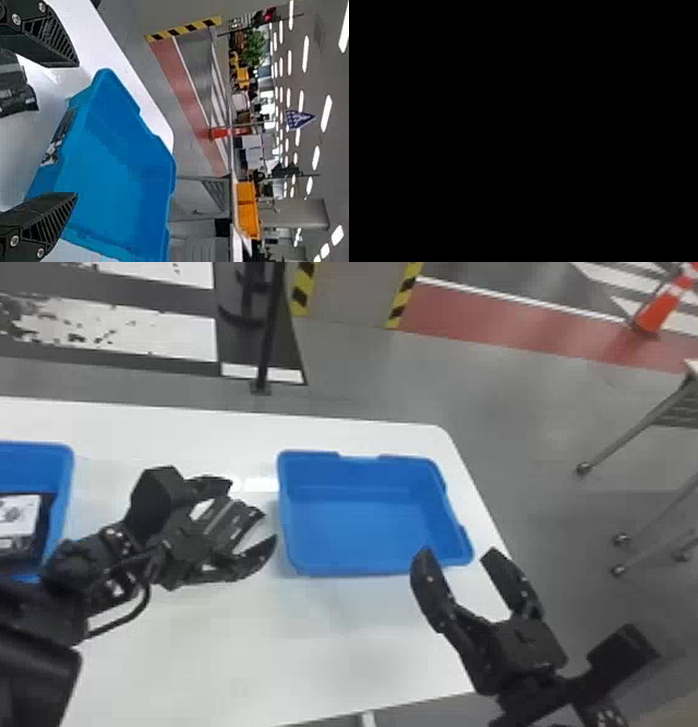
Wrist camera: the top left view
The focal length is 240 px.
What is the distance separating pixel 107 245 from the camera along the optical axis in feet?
1.039

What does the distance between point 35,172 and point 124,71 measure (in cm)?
32.9

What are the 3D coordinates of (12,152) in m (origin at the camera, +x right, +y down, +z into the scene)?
(-0.199, 0.026, 0.278)

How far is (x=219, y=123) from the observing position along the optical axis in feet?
21.895

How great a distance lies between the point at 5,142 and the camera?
0.890ft

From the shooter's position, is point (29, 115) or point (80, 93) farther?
point (80, 93)

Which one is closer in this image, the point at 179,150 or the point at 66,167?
the point at 66,167

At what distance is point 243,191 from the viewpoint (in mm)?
2310

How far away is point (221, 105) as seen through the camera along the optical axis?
24.401ft

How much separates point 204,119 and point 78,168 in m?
4.759

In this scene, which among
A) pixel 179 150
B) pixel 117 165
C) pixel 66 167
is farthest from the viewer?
pixel 179 150

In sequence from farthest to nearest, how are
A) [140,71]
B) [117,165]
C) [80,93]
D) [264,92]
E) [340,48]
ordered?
[264,92]
[340,48]
[140,71]
[117,165]
[80,93]

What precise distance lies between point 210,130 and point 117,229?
16.886 feet

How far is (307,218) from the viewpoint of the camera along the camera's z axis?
21.907 ft

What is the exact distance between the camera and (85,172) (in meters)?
0.396

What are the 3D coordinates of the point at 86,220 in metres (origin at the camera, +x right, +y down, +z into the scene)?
(-0.146, 0.150, 0.385)

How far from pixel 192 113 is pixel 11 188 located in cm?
397.5

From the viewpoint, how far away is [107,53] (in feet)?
1.623

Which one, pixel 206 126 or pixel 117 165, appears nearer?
pixel 117 165

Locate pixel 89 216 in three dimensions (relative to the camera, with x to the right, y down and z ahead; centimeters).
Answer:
(-14.5, 14.4, 39.0)

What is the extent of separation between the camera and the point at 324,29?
5097mm

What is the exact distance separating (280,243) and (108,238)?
962.5 centimetres

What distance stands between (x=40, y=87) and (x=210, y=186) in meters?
2.303
